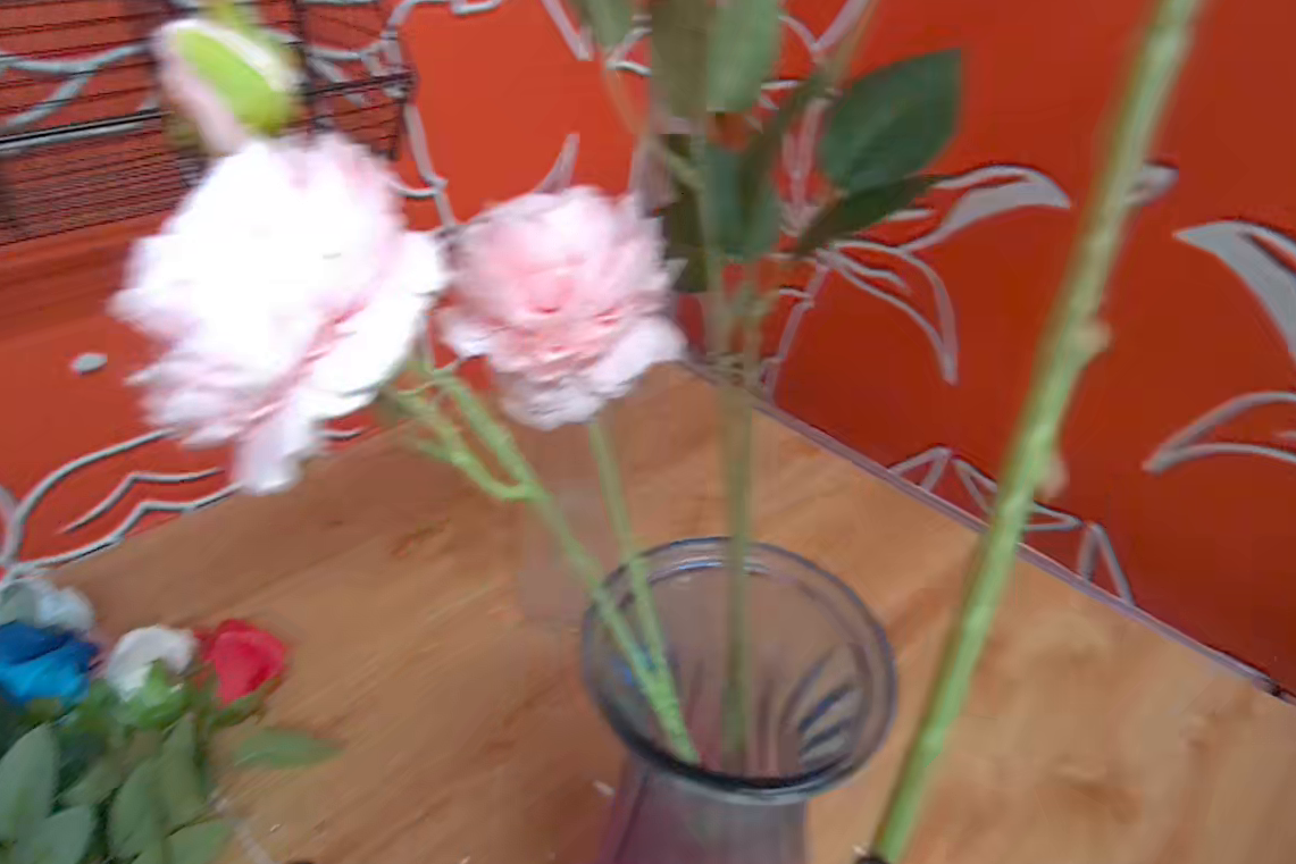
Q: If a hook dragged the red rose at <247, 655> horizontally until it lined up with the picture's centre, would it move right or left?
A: Right.
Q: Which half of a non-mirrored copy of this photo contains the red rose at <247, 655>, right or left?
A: Left.
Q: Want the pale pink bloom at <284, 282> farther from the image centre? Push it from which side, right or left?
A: Right.
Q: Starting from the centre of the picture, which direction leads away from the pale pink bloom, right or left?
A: Right.
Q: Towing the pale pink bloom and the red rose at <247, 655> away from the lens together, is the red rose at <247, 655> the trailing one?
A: No.
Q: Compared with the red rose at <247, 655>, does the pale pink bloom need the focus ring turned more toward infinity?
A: No.
